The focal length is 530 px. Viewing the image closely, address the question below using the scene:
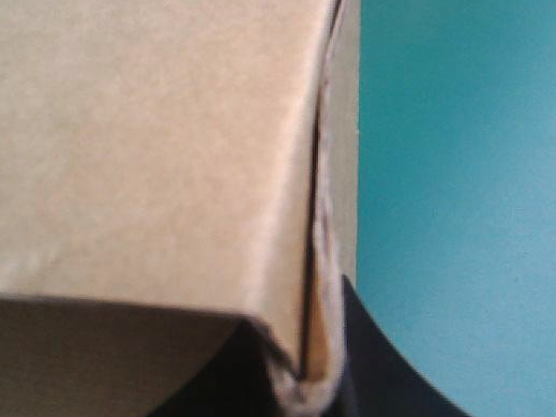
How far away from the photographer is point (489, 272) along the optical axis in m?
0.26

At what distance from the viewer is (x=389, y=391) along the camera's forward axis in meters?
0.08

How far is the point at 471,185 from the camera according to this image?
290 mm

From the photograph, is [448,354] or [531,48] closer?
[448,354]

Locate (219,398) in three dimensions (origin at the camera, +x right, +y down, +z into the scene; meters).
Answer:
(-0.008, 0.025, 0.074)

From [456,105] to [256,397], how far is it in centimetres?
28.8

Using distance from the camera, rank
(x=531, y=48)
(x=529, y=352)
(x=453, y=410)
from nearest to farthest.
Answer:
1. (x=453, y=410)
2. (x=529, y=352)
3. (x=531, y=48)

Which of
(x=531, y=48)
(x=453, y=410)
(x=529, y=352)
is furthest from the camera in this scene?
(x=531, y=48)

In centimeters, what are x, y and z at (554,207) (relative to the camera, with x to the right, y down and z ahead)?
(14.6, -0.1, 27.6)

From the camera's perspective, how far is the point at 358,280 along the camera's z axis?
0.27m

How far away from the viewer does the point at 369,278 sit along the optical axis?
10.63 inches

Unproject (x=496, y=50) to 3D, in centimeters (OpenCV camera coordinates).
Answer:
(14.5, -10.5, 34.3)

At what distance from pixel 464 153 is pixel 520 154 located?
0.100 ft

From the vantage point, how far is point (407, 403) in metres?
0.07

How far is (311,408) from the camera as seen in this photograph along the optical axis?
76 millimetres

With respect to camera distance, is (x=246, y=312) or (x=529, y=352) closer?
(x=246, y=312)

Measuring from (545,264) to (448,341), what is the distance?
6.4 cm

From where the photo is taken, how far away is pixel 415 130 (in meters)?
0.32

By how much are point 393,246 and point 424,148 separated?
0.07 meters

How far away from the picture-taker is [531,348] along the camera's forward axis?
24.0cm

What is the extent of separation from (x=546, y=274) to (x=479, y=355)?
5.4 cm

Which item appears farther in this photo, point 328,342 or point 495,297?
point 495,297

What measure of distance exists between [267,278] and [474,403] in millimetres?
190
